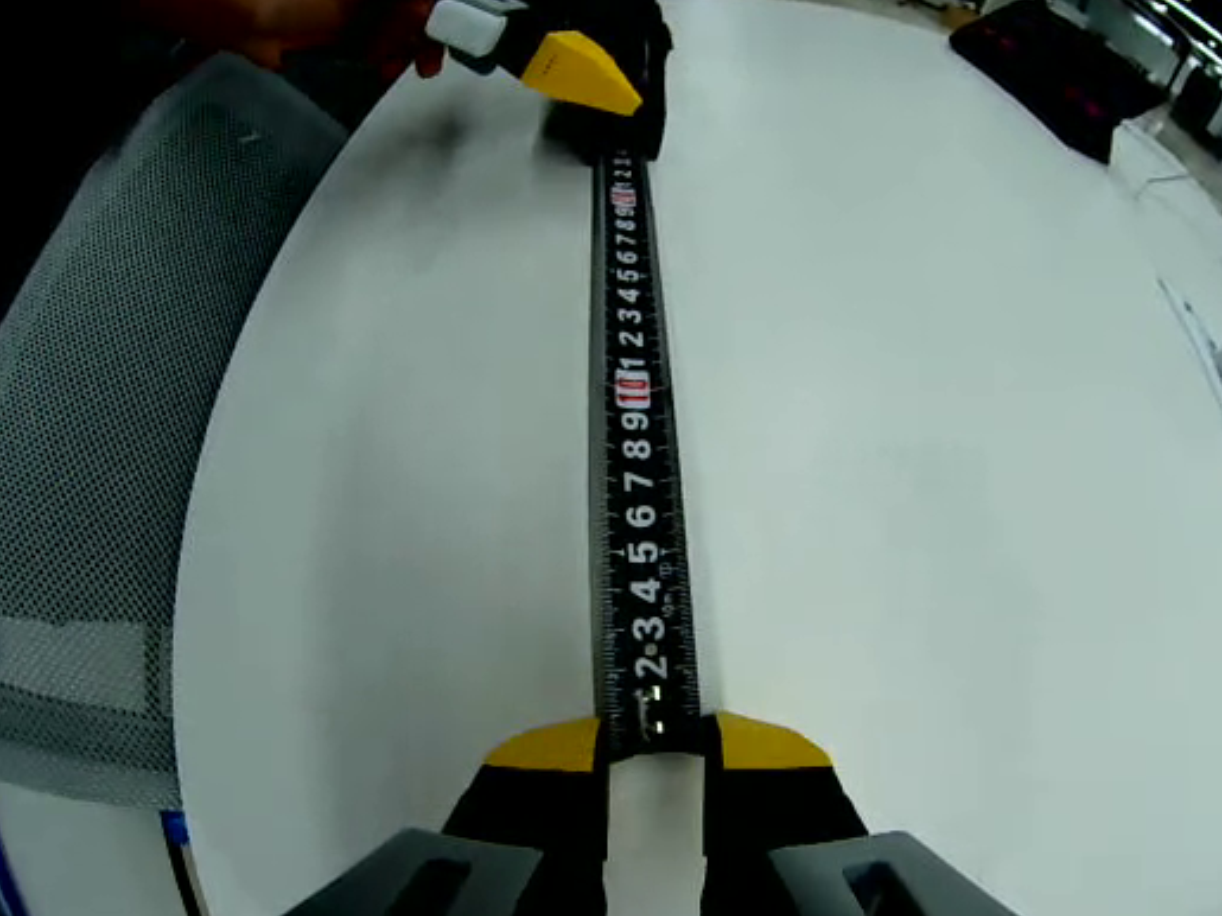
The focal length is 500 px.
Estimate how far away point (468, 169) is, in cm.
21.7
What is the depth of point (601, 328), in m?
0.159
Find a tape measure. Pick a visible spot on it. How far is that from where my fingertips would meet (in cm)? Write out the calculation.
Where the fingertips would meet: pixel (672, 700), depth ≈ 12.5 cm
Tape measure: pixel (644, 622), depth ≈ 11.5 cm
Forward = object depth - fingertip depth = 11.5 - 12.5 = -1.0 cm
Right of the fingertips ≈ -0.7 cm
Down from the fingertips ≈ -2.6 cm
Straight-line distance = √(forward² + right² + down²) = √((-1.0)² + (-0.7)² + (-2.6)²) = 2.9 cm
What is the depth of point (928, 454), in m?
0.155
